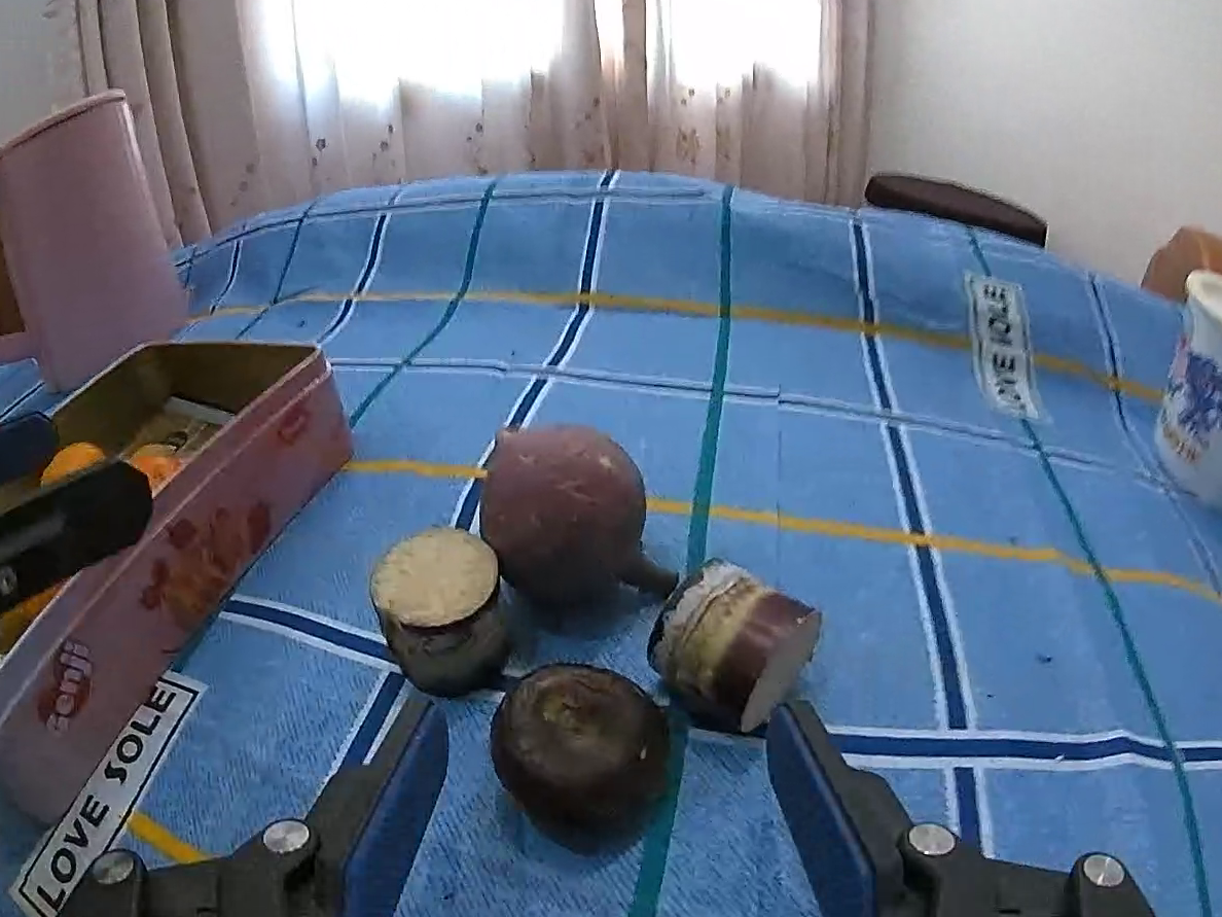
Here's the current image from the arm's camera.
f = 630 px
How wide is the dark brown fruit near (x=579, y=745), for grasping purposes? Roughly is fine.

About 4 centimeters.

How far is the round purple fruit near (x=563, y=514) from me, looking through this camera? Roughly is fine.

About 15 centimeters.

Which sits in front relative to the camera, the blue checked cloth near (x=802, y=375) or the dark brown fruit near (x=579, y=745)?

The dark brown fruit.

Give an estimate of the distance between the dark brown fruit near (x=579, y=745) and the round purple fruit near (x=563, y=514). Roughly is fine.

About 6 centimeters.

